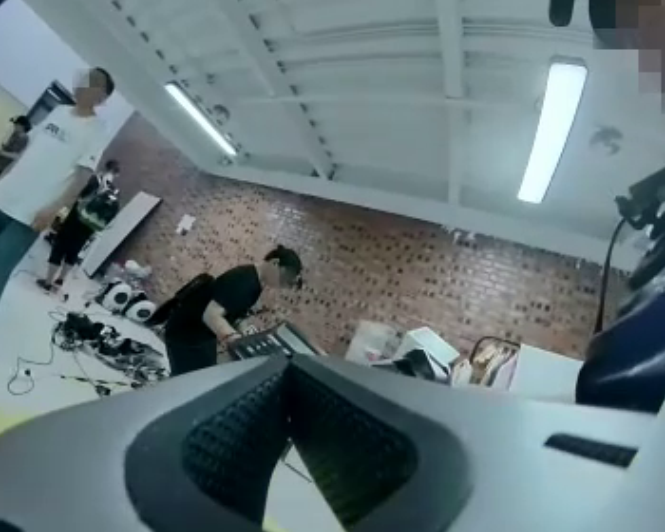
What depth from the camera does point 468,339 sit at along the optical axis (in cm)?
256.7

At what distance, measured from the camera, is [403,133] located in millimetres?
2614

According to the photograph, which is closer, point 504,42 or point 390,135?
point 504,42

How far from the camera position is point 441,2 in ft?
3.69

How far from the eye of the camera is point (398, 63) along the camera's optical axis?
1.86m

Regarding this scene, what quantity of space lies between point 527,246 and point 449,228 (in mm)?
787

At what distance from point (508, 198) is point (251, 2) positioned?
3.06m

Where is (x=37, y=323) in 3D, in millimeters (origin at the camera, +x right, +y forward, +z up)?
(-2470, 1734, -637)

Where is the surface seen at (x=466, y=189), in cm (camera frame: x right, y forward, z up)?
(148.1, 299.9, 79.2)

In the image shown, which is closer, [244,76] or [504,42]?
[504,42]

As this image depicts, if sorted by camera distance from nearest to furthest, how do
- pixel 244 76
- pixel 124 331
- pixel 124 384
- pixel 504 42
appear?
pixel 504 42 < pixel 124 384 < pixel 244 76 < pixel 124 331

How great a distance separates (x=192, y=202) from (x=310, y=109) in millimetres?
2798

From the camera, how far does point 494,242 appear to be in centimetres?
275.0

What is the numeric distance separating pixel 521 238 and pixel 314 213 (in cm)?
230.9

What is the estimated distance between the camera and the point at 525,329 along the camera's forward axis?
7.962 ft

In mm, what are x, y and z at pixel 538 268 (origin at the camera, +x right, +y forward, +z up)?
(1947, 2534, -88)

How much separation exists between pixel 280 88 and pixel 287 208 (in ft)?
5.39

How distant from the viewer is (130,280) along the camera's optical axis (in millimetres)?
3877

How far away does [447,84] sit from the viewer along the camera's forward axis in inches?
64.93

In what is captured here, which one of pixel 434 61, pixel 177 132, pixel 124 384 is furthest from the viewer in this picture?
pixel 177 132

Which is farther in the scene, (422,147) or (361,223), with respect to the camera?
(361,223)

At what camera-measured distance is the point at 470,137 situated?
7.598 ft

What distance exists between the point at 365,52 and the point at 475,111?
99.5cm
